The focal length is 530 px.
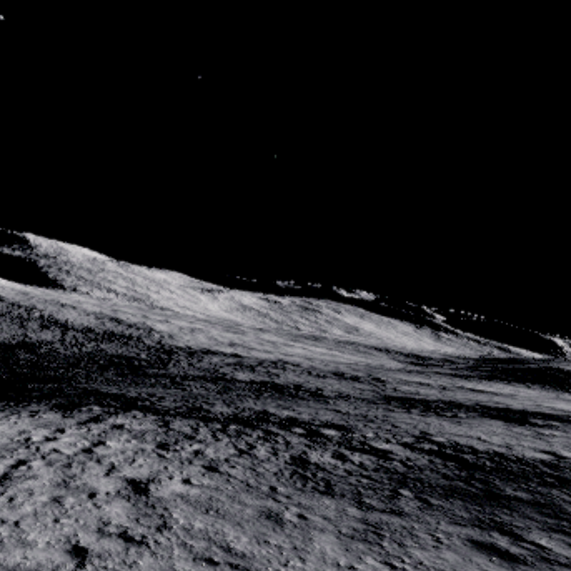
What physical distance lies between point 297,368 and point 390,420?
111ft

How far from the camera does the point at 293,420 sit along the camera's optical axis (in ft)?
85.7

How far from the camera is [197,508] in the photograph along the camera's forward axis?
10.7 meters

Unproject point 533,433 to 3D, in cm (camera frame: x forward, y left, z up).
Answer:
(2422, -1108, -689)

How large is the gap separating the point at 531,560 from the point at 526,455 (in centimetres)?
1066

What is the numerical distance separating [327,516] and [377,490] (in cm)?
298

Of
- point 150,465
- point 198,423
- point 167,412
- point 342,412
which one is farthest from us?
point 342,412

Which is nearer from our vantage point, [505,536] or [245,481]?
[505,536]

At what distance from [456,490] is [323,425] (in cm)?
1131

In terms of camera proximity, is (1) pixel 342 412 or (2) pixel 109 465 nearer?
(2) pixel 109 465

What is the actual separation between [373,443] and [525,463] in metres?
5.28

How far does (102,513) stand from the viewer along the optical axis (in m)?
9.71

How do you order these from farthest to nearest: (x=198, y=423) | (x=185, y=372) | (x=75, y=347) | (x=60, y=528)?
(x=75, y=347)
(x=185, y=372)
(x=198, y=423)
(x=60, y=528)

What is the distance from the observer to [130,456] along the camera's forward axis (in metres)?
15.2

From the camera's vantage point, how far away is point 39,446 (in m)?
15.5

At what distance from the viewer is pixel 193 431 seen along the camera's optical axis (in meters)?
20.9

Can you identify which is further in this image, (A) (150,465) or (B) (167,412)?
(B) (167,412)

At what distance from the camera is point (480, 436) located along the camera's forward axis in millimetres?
22748

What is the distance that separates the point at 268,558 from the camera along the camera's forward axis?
8329 millimetres

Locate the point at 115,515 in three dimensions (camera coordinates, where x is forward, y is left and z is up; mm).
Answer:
(9696, 3273, -4470)

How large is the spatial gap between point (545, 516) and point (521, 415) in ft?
68.0

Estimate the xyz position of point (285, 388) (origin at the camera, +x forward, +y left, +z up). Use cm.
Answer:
(4167, 13, -851)

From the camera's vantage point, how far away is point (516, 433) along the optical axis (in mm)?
24067
